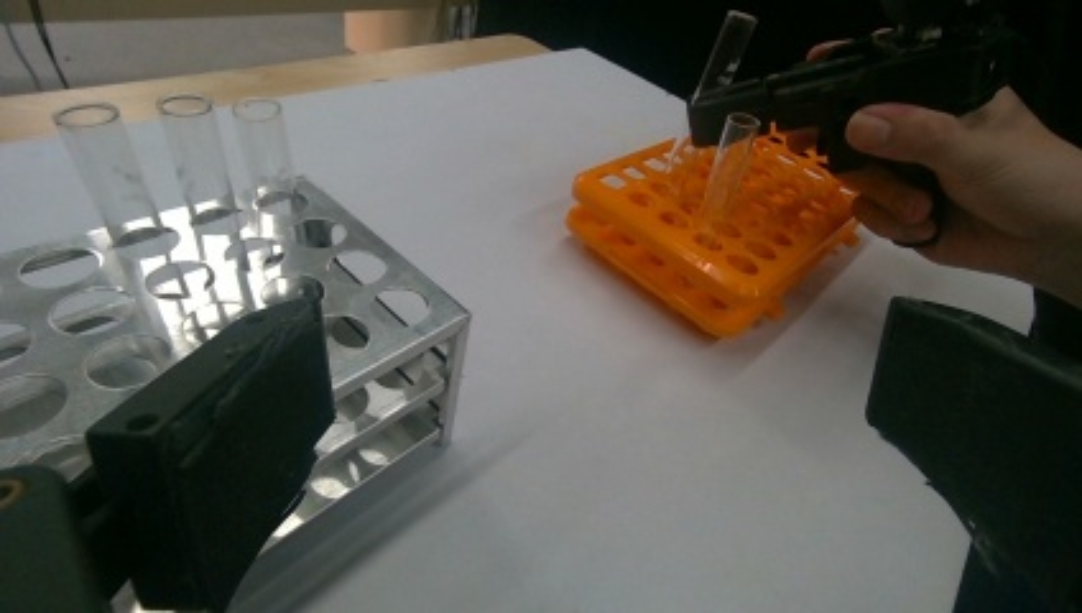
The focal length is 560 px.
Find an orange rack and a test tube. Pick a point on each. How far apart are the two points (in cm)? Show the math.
Orange rack: pixel (723, 274), depth ~ 27.8 cm
Test tube: pixel (88, 121), depth ~ 15.2 cm
Offset across the image ~ 22.0 cm
Depth offset = 27.8 - 15.2 = 12.6 cm
Total distance = sqrt(offset across the image**2 + depth offset**2) = sqrt(22.0**2 + 12.6**2) = 25.4 cm
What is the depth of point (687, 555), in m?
0.217
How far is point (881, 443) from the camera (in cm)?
28.1
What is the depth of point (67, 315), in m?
0.152
